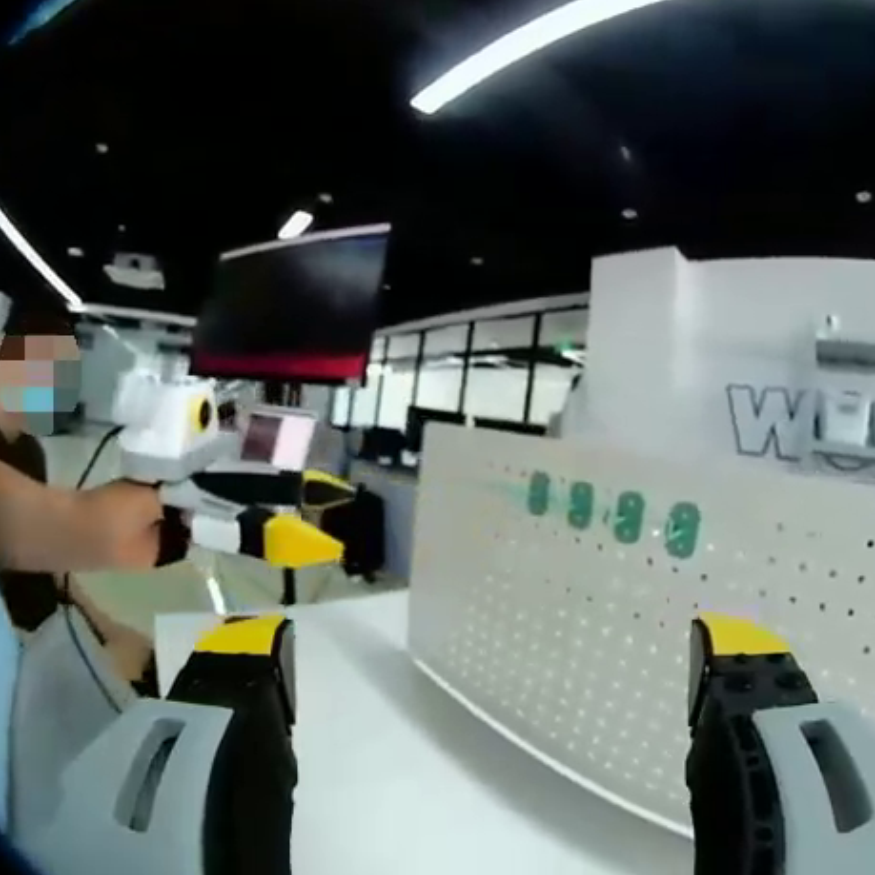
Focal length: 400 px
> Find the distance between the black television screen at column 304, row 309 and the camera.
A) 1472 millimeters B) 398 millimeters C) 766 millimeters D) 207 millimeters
C
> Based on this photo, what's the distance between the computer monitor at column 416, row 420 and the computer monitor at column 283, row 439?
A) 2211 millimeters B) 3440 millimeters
A
